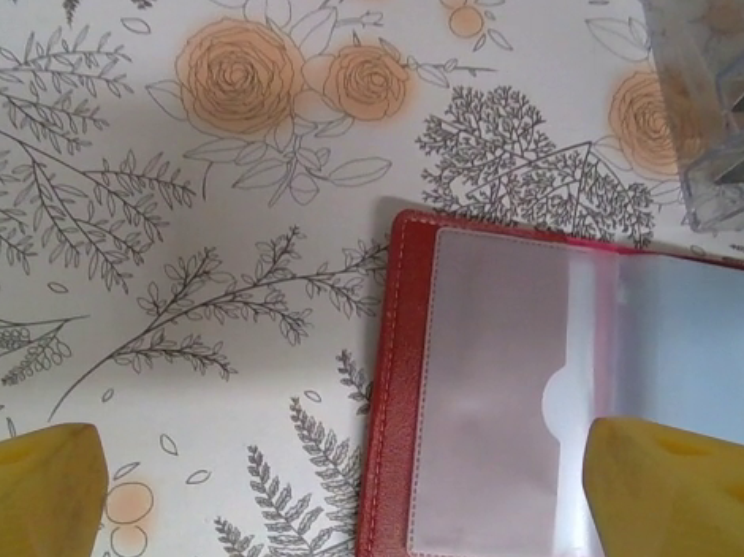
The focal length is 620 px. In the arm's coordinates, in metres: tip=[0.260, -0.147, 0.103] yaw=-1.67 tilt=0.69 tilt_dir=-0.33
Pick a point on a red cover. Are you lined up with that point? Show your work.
Red cover: at (387, 489)
Spot straight below the gripper: (289, 405)
Gap right in the image ≈ 0.028 m
Gap up in the image ≈ -0.023 m
Image right, in the arm's axes = (cos(yaw), sin(yaw)) = (cos(-1.67), sin(-1.67)) = (-0.099, -0.995)
Image up, in the arm's axes = (-sin(yaw), cos(yaw)) = (0.995, -0.099)
Move = gap right × image right + gap up × image up = 0.028 × (-0.099, -0.995) + (-0.023) × (0.995, -0.099) = (-0.026, -0.026) m
New position = tip + move = (0.260, -0.147) + (-0.026, -0.026) = (0.234, -0.173) m
Length of the move = √((-0.026)² + (-0.026)²) = 0.037 m
Lined up (within 0.02 m)? 0.037 ≥ 0.02, so no
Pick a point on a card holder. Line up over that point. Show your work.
Card holder: at (524, 336)
Spot straight below the gripper: (289, 405)
Gap right in the image ≈ 0.075 m
Gap up in the image ≈ 0.020 m
Image right, in the arm's axes = (cos(yaw), sin(yaw)) = (cos(-1.67), sin(-1.67)) = (-0.099, -0.995)
Image up, in the arm's axes = (-sin(yaw), cos(yaw)) = (0.995, -0.099)
Move = gap right × image right + gap up × image up = 0.075 × (-0.099, -0.995) + 0.020 × (0.995, -0.099) = (0.012, -0.077) m
New position = tip + move = (0.260, -0.147) + (0.012, -0.077) = (0.272, -0.224) m
Length of the move = √(0.012² + (-0.077)²) = 0.078 m
Lined up to begin with (within 0.02 m)? 0.078 ≥ 0.02, so no
